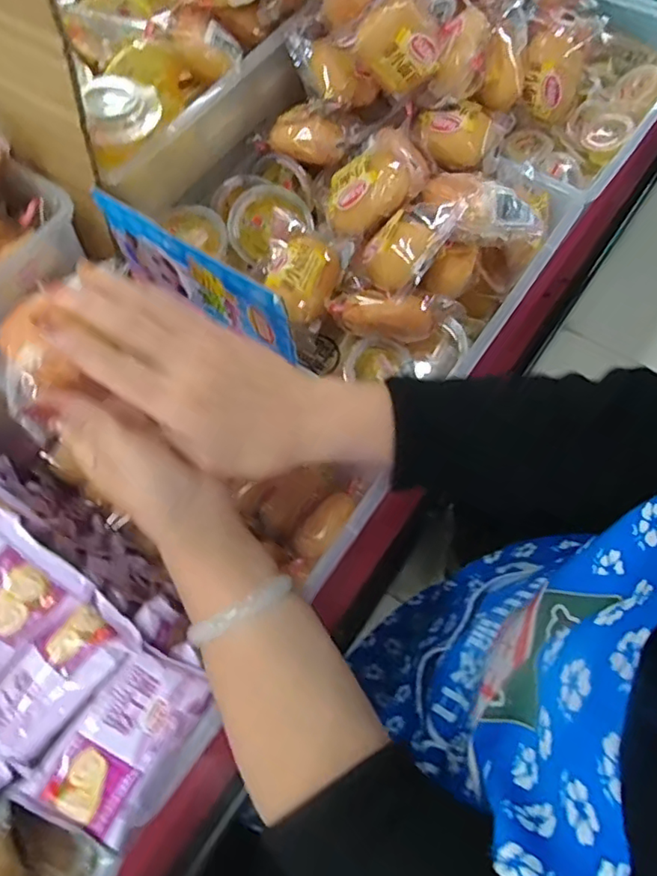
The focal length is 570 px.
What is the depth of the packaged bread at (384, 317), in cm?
46.9
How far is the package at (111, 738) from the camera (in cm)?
32.7
